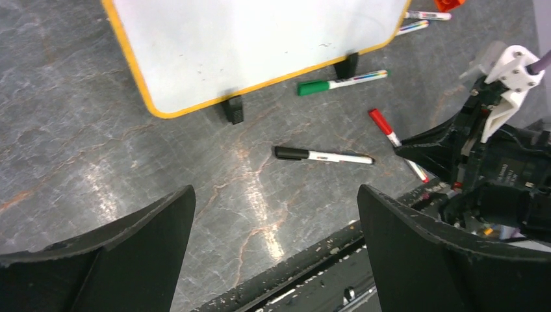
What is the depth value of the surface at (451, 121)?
315 mm
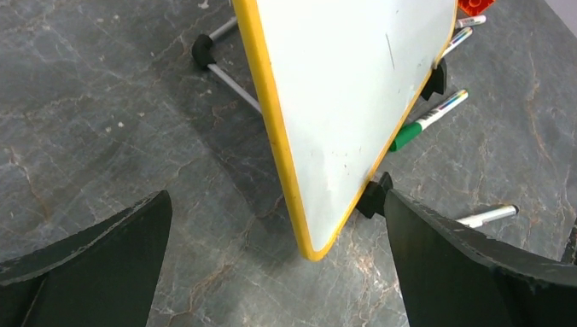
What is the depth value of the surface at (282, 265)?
218 mm
